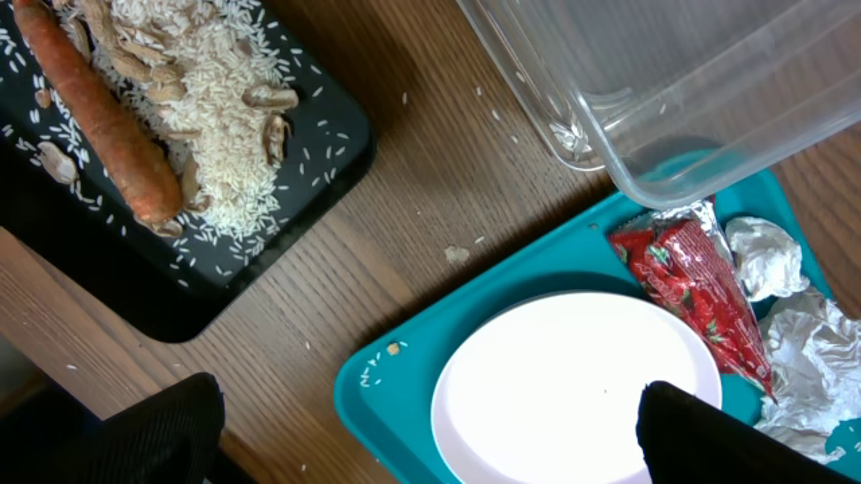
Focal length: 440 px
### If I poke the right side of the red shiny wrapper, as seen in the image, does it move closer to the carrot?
Yes

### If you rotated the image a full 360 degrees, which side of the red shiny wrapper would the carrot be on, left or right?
Left

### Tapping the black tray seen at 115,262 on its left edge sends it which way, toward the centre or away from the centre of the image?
Toward the centre

